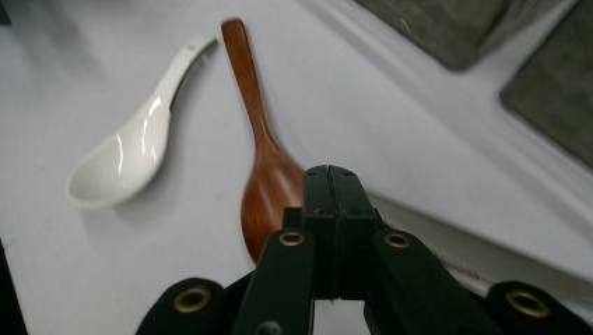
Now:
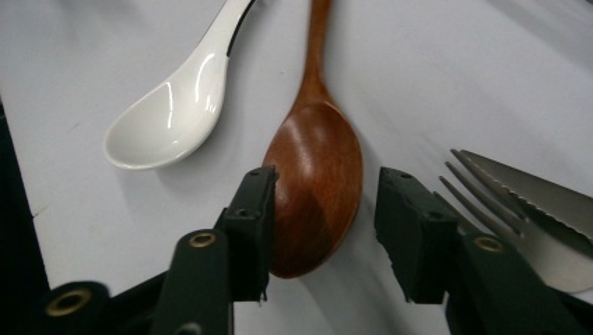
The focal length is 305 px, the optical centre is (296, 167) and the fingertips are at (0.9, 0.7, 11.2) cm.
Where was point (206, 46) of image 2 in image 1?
[153, 102]
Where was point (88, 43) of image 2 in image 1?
[54, 96]
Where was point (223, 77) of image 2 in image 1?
[166, 128]
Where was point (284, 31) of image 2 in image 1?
[218, 87]
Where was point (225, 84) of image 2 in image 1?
[168, 134]
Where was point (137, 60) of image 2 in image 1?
[97, 111]
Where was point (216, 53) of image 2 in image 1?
[160, 108]
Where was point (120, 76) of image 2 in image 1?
[82, 125]
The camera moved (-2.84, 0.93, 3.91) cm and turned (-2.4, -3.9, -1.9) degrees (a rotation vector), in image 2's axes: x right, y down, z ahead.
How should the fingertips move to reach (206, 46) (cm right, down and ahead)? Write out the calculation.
Same point in image 1: (153, 102)
Lens distortion: small
Corrected for the turn = (153, 102) rotated by (2.4, 3.9, 1.9) degrees = (179, 86)
Shift in y = 86 - 46 = 40 px
Pixels from centre = 86 - 167 = -81 px
Depth = (focal length · move down - pixels from centre · move ahead) / shift = (305 · 0.93 - (-81) · 3.91) / 40 = (283.65 - (-316.71)) / 40 = 600.36 / 40 = 15.0 cm
Right of the camera = (x - centre x) · depth / focal length = (206 - 296) · 15.0 / 305 = -4.4 cm
Down from the camera = (y - centre y) · depth / focal length = (46 - 167) · 15.0 / 305 = -6.0 cm
Offset = (right, down, depth) - fingertips = (-4.4, -6.0, 15.0) - (0.9, 0.7, 11.2) = (-5.3, -6.7, 3.8) cm
If I closed now, would that point be between the fingertips? no
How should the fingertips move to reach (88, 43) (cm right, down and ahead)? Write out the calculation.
Same point in image 1: (54, 96)
Lens distortion: small
Corrected for the turn = (54, 96) rotated by (2.4, 3.9, 1.9) degrees = (86, 79)
Shift in y = 79 - 43 = 36 px
Pixels from centre = 79 - 167 = -88 px
Depth = (focal length · move down - pixels from centre · move ahead) / shift = (305 · 0.93 - (-88) · 3.91) / 36 = (283.65 - (-344.08)) / 36 = 627.73 / 36 = 17.4 cm
Right of the camera = (x - centre x) · depth / focal length = (88 - 296) · 17.4 / 305 = -11.9 cm
Down from the camera = (y - centre y) · depth / focal length = (43 - 167) · 17.4 / 305 = -7.1 cm
Offset = (right, down, depth) - fingertips = (-11.9, -7.1, 17.4) - (0.9, 0.7, 11.2) = (-12.8, -7.8, 6.2) cm
If I closed now, would that point be between the fingertips? no
